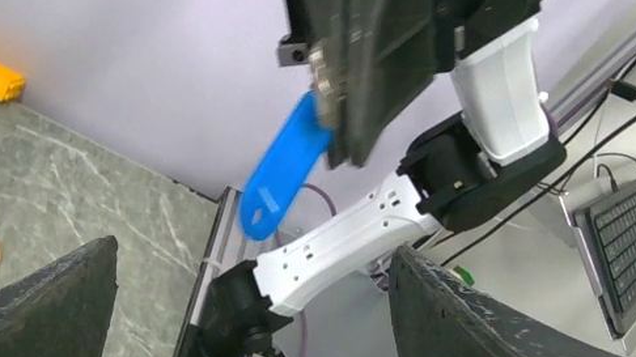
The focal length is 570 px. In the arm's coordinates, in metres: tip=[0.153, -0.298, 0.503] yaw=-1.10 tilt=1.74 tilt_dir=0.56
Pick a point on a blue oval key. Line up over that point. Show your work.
Blue oval key: at (301, 143)
Going straight down, the gripper lands: below the picture
Offset right in the picture: about 0.004 m
Offset up in the picture: about 0.025 m
Picture right, in the arm's axes = (cos(yaw), sin(yaw)) = (cos(-1.10), sin(-1.10)) = (0.454, -0.891)
Picture up, in the arm's axes = (-sin(yaw), cos(yaw)) = (0.891, 0.454)
Move = offset right * picture right + offset up * picture up = 0.004 * (0.454, -0.891) + 0.025 * (0.891, 0.454) = (0.024, 0.008) m
Target = tip + move = (0.153, -0.298) + (0.024, 0.008) = (0.177, -0.290) m
Length of the move = sqrt(0.024^2 + 0.008^2) = 0.025 m
Lined up before the move (within 0.02 m)? 0.025 >= 0.02, so no
